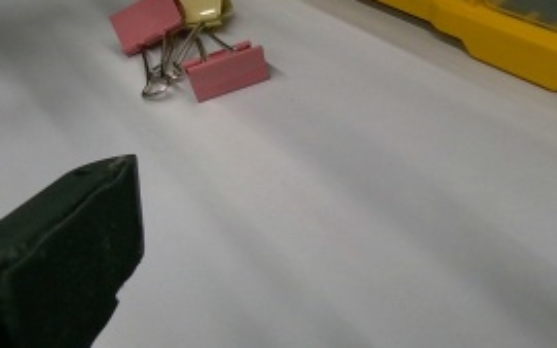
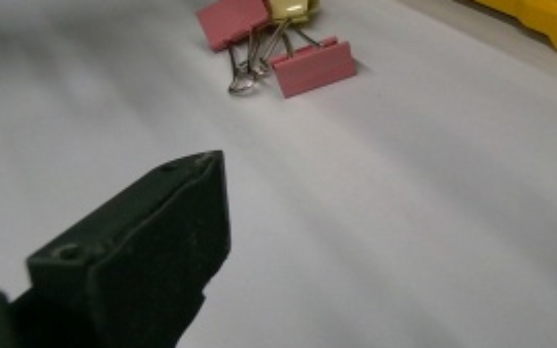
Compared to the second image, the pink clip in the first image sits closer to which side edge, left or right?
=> left
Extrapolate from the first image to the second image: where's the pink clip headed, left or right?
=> right
